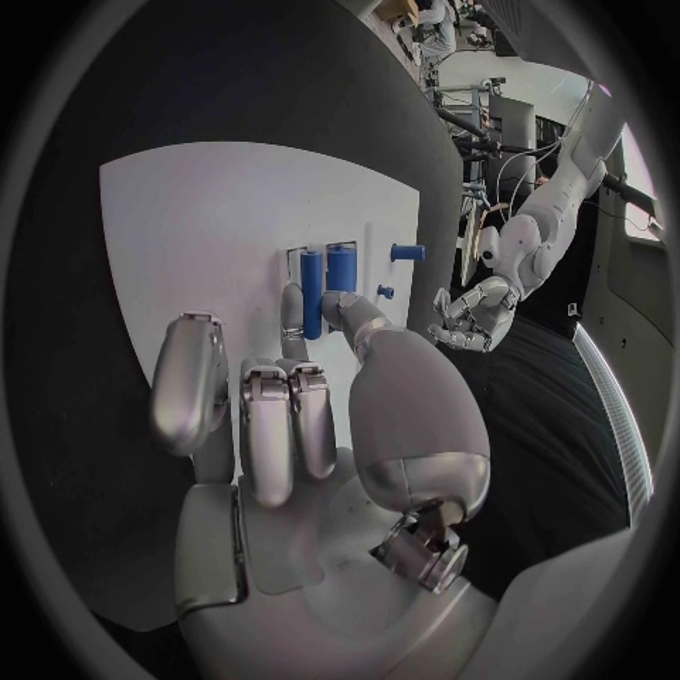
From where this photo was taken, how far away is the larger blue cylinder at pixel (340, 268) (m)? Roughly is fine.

Approximately 0.15 metres.

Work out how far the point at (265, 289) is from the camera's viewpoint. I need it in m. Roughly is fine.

Its depth is about 0.14 metres.

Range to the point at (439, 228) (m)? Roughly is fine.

0.41 metres.

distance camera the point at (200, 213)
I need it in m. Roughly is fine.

The point at (200, 213) sits about 0.09 metres away.

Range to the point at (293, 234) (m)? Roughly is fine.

Somewhere near 0.14 metres.

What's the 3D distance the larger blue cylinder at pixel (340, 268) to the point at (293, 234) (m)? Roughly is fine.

0.04 metres

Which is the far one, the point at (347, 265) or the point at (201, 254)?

The point at (347, 265) is deeper.

